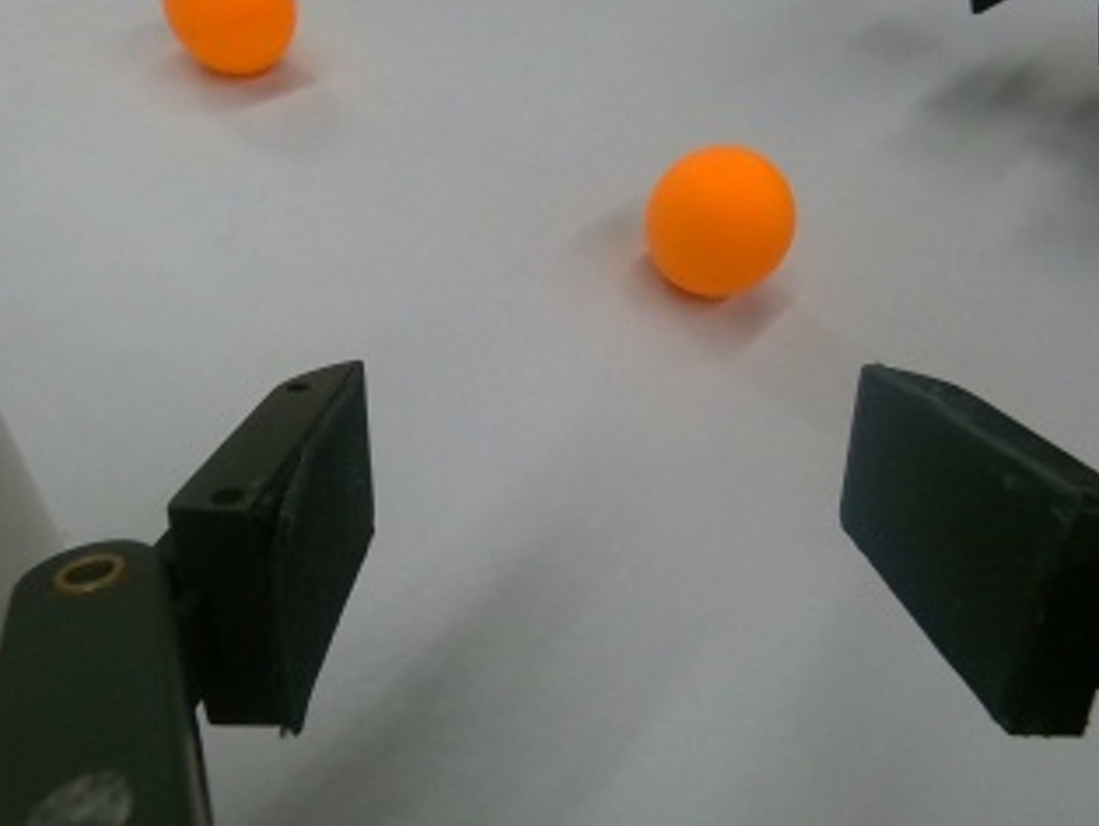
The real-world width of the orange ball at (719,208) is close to 38 mm.
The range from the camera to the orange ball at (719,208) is 191 mm.
